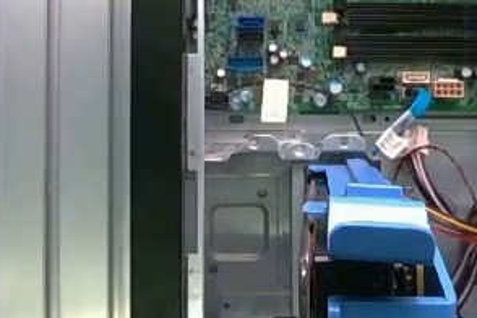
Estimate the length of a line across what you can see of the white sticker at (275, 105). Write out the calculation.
Actual span ≈ 2.3 cm
Edge pixels: (275, 80), (275, 122)
Span in the image = 122 − 80 = 42 px
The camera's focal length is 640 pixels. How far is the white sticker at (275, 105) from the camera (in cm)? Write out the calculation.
Distance = focal length × actual span ÷ span in the image = 640 × 2.3 ÷ 42 = 35.0 cm
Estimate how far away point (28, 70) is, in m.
0.407
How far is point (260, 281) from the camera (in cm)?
41.1
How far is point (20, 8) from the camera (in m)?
0.408
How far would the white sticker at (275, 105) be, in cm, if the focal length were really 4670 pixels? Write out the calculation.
Distance = focal length × actual span ÷ span in the image = 4670 × 2.3 ÷ 42 = 255.7 cm
